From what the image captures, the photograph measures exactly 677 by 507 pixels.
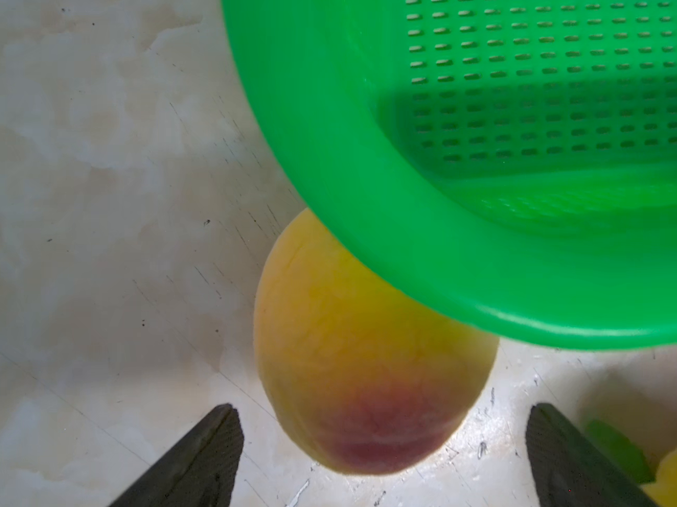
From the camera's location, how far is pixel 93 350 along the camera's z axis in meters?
0.156

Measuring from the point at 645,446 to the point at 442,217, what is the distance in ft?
0.580

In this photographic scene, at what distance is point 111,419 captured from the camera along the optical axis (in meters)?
0.156

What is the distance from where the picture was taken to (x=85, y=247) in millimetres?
154

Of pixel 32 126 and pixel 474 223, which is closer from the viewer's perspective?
pixel 474 223

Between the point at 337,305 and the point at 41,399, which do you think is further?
the point at 41,399

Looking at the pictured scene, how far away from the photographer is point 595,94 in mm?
139

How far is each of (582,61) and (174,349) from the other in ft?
0.686

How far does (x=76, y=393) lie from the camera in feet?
0.513

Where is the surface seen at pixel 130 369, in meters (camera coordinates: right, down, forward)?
(-0.082, 0.043, 0.155)

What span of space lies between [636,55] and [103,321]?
25.2 centimetres

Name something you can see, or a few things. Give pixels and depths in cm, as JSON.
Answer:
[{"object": "yellow-orange peach", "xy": [362, 361], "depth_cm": 8.0}]

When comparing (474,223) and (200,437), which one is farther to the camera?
(200,437)

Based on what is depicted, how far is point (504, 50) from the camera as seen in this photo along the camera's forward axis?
5.50 inches

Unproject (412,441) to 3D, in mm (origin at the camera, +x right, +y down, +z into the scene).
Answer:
(19, 43, 87)

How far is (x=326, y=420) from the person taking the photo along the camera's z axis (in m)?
0.084

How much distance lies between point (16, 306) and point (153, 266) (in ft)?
0.175

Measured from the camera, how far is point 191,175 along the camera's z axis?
0.499 feet
